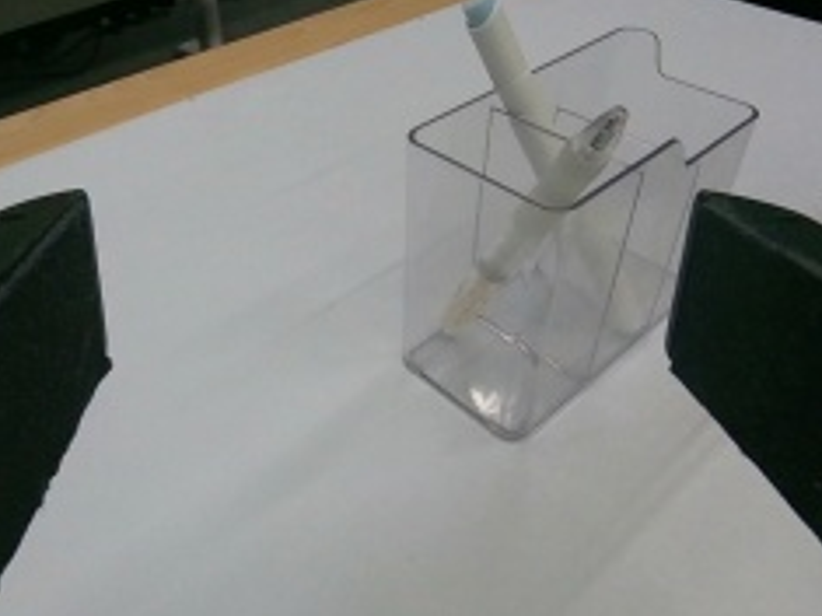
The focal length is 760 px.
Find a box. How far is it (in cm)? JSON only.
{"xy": [571, 246], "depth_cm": 22.2}
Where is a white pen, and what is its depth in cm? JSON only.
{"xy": [515, 71], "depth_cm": 25.1}
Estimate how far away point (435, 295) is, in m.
0.268
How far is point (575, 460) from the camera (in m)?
0.267
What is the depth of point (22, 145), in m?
0.477
